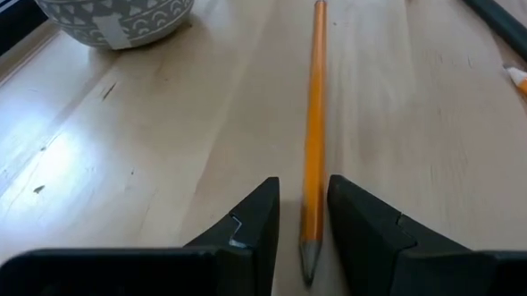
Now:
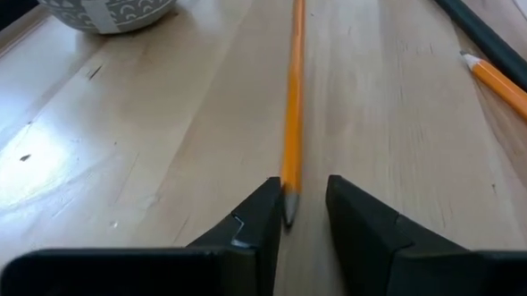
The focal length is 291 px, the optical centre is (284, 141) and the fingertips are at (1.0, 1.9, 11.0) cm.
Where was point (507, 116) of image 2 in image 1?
out of view
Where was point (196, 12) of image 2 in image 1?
[210, 22]
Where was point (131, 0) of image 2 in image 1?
[145, 14]
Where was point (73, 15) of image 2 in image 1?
[85, 32]
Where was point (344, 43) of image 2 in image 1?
[371, 55]
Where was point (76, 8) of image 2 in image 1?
[87, 25]
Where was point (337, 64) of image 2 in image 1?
[364, 78]
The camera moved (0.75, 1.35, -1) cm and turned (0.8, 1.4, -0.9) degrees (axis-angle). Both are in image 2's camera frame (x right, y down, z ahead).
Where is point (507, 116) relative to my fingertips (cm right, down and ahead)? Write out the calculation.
Match in image 1: out of view, so can't triangulate
Depth ≈ 11.1 cm
Right of the camera ≈ 8.7 cm
Down from the camera ≈ -1.0 cm
From the fingertips = (right, down, depth) - fingertips = (8.7, -1.0, 11.1) - (1.0, 1.9, 11.0) = (7.7, -2.9, 0.1) cm
Would closing now pinch that exact spot? no
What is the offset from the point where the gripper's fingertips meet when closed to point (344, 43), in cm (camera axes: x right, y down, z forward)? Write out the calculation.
Match in image 1: (371, 55)
Lens distortion: small
Without the rotation = (371, 55) rotated by (-0.8, -1.4, 0.9) degrees = (364, 61)
Parallax in x = 364 - 344 = 20 px
Pixels from centre = 364 - 284 = 80 px
Depth = (focal length × move right - pixels from centre × move ahead) / parallax = (291 × 0.75 - 80 × (-1)) / 20 = (218.25 - (-80)) / 20 = 298.25 / 20 = 14.9 cm
Right of the camera = (x - centre x) × depth / focal length = (344 - 284) × 14.9 / 291 = 3.1 cm
Down from the camera = (y - centre y) × depth / focal length = (43 - 141) × 14.9 / 291 = -5.0 cm
From the fingertips = (right, down, depth) - fingertips = (3.1, -5.0, 14.9) - (1.0, 1.9, 11.0) = (2.1, -6.9, 3.9) cm
Would closing now pinch that exact spot? no
